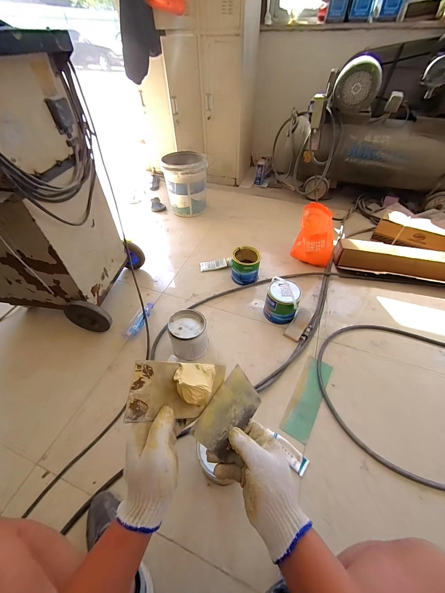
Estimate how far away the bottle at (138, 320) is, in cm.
111.3
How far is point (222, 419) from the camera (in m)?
0.395
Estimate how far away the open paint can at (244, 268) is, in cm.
128.1
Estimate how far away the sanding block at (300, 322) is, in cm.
109.2
